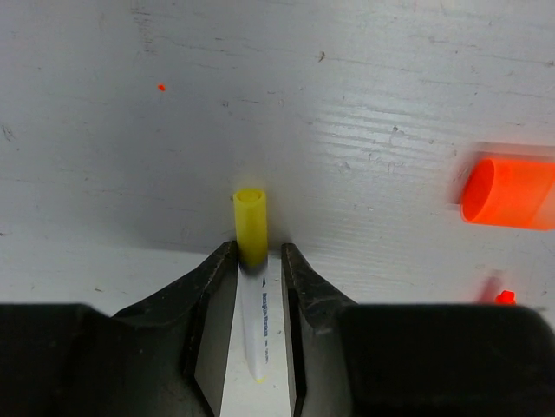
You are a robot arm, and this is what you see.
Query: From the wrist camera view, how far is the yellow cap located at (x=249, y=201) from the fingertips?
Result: approximately 1.2 in
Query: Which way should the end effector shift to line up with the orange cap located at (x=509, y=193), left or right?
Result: right
